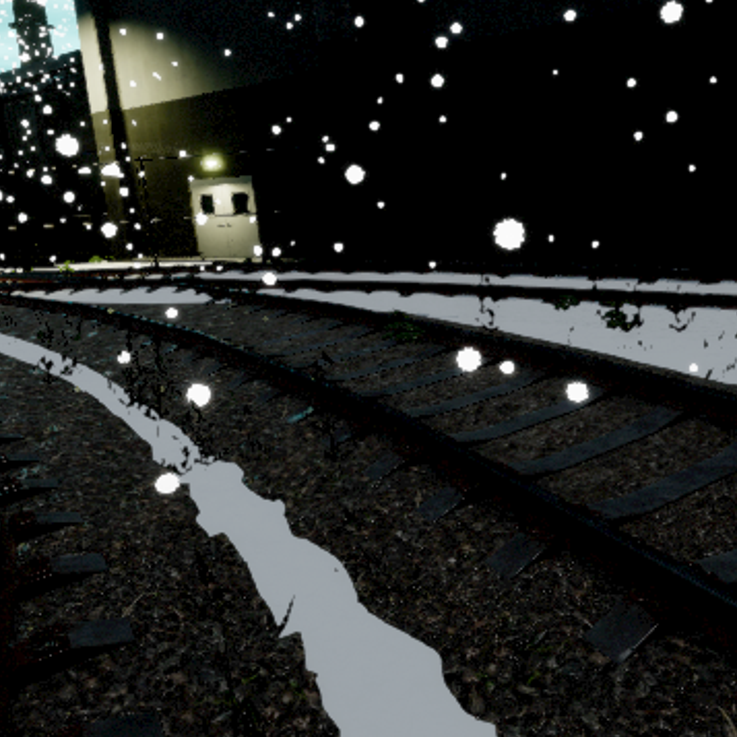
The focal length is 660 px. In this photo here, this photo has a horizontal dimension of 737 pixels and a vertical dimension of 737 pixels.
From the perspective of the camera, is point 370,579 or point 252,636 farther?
point 370,579

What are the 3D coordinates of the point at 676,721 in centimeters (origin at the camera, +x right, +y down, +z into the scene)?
(115, 130, 249)

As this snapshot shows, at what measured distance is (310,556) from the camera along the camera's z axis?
406 centimetres

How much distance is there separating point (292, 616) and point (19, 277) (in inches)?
693

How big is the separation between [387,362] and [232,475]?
2.74 metres

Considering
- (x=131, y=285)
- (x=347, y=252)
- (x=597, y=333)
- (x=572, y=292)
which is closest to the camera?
(x=597, y=333)

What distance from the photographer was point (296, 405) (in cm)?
633

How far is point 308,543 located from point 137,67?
2158 cm

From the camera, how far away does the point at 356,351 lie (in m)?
8.09

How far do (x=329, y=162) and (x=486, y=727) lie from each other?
15.8 metres

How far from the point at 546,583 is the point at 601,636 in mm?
445

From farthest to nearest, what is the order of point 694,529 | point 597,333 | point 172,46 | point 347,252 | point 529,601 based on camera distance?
point 172,46
point 347,252
point 597,333
point 694,529
point 529,601

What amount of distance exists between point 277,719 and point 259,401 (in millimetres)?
3968

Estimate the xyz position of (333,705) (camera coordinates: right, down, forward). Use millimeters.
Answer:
(-130, 1386, 2940)

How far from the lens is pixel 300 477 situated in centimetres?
500

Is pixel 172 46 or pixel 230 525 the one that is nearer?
pixel 230 525

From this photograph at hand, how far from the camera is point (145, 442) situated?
6.20 meters

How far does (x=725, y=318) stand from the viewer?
798 centimetres

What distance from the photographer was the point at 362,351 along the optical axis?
8.07 m

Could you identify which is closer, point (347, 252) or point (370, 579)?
point (370, 579)

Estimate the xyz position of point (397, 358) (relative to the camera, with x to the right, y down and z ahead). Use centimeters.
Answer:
(35, -14, 767)

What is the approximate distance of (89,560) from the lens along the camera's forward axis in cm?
406

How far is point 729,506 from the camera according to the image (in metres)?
3.81
